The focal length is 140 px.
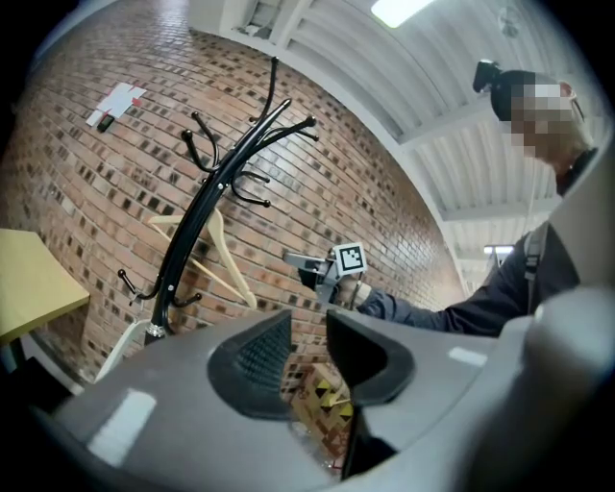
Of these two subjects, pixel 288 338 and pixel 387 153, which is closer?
pixel 288 338

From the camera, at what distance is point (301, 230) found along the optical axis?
668 millimetres

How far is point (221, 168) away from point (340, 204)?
62.6 cm

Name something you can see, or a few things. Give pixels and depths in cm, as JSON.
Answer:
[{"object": "rack", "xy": [197, 216], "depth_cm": 26.6}]

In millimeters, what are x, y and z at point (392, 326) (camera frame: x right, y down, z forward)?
(50, 51, 73)

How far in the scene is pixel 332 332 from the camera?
0.102m

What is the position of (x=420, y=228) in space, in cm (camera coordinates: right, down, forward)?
(114.9, -15.0, 128.3)

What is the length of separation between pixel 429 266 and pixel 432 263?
0.162m

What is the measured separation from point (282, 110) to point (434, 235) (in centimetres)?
209.3

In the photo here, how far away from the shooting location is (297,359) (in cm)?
63.7

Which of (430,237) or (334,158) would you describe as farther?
(430,237)

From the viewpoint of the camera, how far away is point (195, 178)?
0.458 meters

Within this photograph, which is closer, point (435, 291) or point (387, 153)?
point (387, 153)

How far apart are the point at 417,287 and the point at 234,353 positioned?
1697 millimetres

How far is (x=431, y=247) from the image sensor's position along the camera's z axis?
1453mm

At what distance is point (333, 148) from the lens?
0.778 meters

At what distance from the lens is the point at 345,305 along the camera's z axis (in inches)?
13.16

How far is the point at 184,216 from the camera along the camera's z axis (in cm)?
26.2
